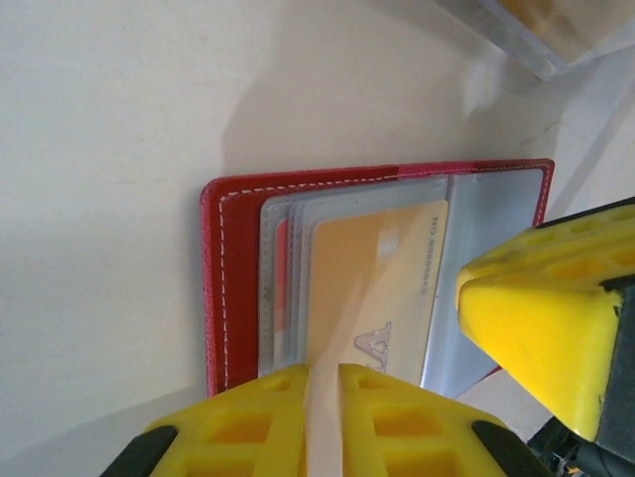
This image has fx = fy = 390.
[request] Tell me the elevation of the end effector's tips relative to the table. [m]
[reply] 0.017
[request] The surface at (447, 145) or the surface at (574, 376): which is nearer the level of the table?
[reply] surface at (447, 145)
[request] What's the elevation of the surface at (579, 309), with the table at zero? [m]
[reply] 0.055
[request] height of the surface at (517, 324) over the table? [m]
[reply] 0.043
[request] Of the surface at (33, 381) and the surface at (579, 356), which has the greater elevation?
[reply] surface at (579, 356)
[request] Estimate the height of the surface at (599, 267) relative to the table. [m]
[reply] 0.052
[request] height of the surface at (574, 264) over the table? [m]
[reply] 0.047
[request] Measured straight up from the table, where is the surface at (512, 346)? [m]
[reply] 0.043
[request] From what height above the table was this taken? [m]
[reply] 0.075
